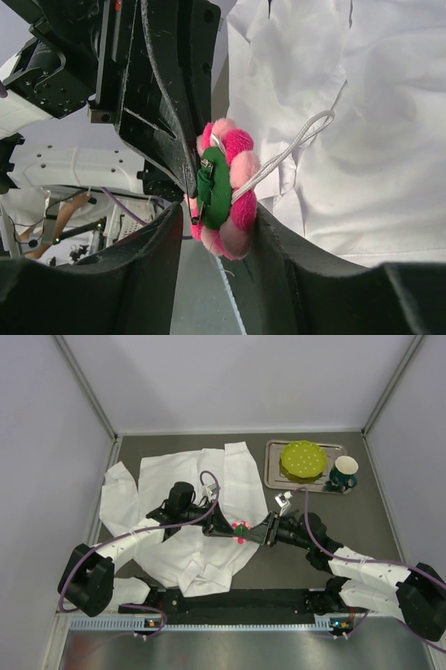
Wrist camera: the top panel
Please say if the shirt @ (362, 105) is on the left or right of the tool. right
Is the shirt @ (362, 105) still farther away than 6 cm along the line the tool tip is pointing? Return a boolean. True
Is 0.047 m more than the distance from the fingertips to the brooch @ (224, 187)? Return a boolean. True
